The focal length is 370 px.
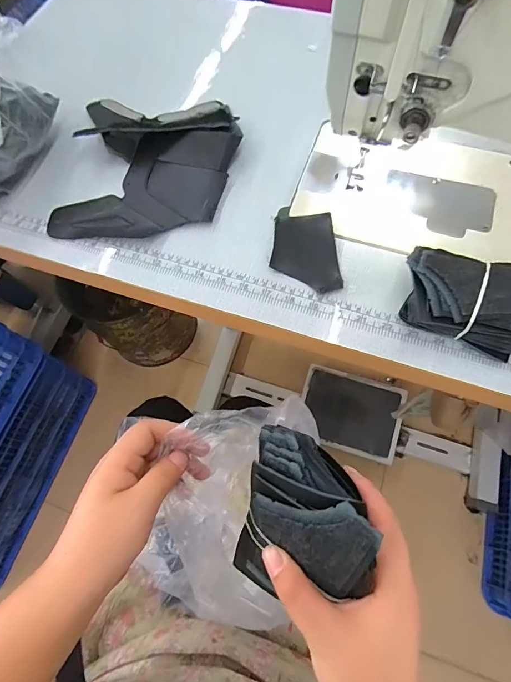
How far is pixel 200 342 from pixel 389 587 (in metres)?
1.006

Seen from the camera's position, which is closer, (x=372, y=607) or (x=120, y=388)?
(x=372, y=607)

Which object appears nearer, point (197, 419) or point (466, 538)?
point (197, 419)

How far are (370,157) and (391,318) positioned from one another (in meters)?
0.209

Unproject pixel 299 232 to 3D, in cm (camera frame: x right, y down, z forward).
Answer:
(4.9, -11.9, 40.9)

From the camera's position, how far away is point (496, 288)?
0.327 meters

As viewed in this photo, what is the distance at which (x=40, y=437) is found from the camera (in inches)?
36.89

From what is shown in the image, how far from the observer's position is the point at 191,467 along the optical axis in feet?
0.991

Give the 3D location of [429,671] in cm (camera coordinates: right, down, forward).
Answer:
(42.7, 80.9, 92.5)

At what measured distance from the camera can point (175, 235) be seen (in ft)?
1.395

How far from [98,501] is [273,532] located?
11.9 cm

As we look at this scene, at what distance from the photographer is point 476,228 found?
41.1 cm

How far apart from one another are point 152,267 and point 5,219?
0.199 metres

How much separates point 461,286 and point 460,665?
3.440 ft

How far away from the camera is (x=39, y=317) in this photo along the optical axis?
107.5 centimetres

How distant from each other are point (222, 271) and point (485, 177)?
327 millimetres

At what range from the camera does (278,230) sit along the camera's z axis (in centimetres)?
41.6

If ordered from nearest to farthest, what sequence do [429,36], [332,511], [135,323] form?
[332,511], [429,36], [135,323]

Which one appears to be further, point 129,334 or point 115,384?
point 115,384

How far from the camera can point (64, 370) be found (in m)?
0.959

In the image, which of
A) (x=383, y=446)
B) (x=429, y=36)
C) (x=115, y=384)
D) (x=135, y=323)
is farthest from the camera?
(x=115, y=384)

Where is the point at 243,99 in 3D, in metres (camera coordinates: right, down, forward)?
(-0.015, -0.321, 0.493)

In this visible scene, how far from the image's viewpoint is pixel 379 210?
0.428 m
